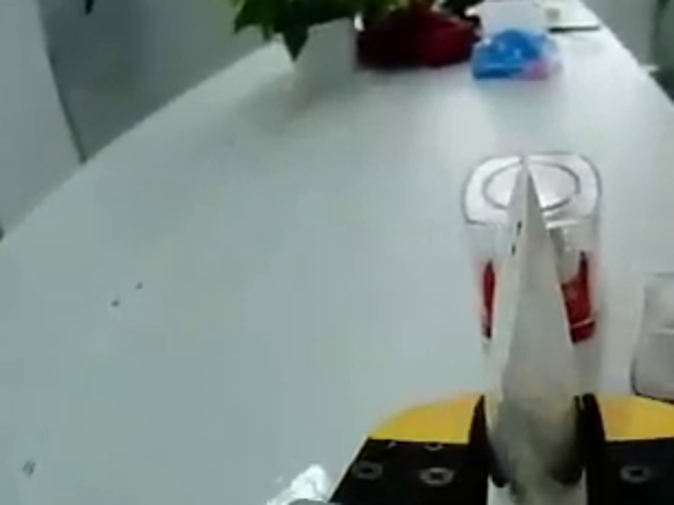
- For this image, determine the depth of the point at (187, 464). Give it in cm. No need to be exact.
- It's 28 cm away.
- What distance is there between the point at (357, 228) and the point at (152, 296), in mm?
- I get 223 mm.
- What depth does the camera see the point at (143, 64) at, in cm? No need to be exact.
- Maybe 255 cm.
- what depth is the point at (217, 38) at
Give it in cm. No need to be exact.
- The camera is 237 cm from the point at (217, 38).
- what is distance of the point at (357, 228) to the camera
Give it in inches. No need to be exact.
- The camera is 17 in from the point at (357, 228).
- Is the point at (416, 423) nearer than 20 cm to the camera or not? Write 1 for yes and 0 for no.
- 1
